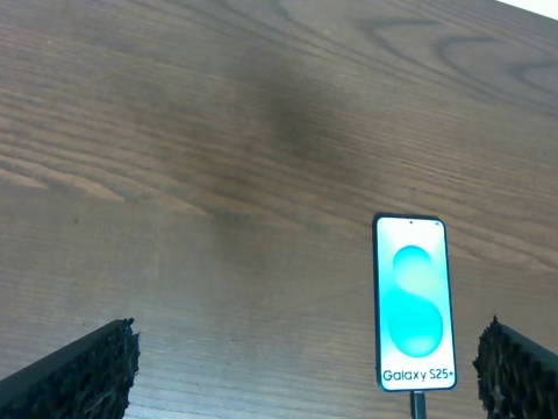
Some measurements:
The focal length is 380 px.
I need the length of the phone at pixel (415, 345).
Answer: 0.159 metres
